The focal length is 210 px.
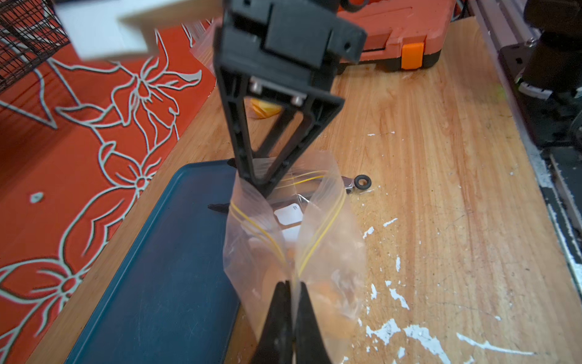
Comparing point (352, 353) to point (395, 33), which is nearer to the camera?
point (352, 353)

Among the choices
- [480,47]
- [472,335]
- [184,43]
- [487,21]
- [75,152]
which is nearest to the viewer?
[472,335]

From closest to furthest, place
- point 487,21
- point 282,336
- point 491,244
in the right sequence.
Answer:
point 282,336, point 491,244, point 487,21

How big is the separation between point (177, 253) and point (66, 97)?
38.8 cm

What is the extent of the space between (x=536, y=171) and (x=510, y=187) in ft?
0.12

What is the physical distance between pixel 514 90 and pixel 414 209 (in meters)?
0.23

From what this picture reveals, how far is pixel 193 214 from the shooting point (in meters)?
0.40

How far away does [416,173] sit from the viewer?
278 millimetres

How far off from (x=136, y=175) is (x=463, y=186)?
67.6 cm

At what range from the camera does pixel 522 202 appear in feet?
0.71

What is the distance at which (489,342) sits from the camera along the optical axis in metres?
0.18

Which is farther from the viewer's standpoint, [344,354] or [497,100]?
[497,100]

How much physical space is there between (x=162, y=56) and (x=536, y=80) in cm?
79.7

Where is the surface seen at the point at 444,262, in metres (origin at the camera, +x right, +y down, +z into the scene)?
(0.162, 0.079, 0.217)

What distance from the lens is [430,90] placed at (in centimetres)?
34.2

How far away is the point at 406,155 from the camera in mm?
298

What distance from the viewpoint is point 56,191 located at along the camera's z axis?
41.8 centimetres

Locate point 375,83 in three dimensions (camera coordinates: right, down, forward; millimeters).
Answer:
(170, -185, 405)

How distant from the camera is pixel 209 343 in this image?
260 mm

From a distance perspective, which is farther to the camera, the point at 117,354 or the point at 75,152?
the point at 75,152

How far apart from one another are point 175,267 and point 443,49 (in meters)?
0.61

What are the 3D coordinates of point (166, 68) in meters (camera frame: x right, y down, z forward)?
(-0.366, -0.314, 0.604)

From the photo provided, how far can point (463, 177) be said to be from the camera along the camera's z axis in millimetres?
252
